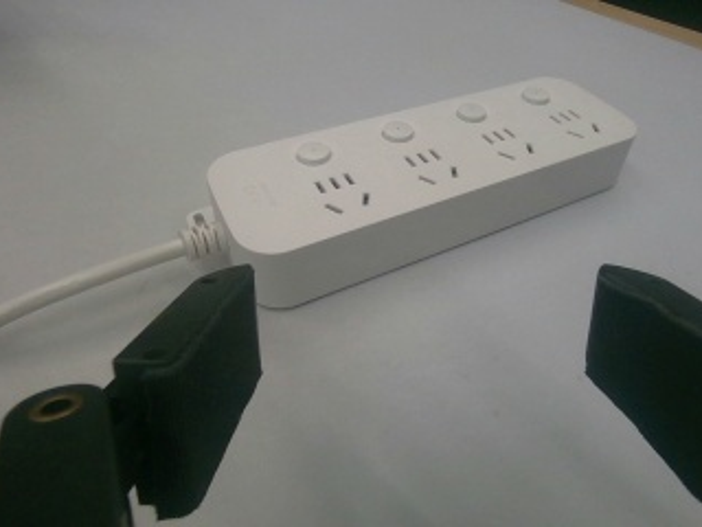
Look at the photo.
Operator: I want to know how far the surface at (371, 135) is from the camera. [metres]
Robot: 0.217 m
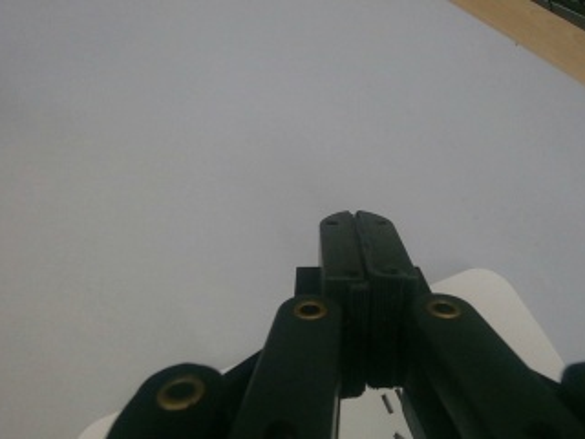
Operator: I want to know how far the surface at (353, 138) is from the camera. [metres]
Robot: 0.278 m
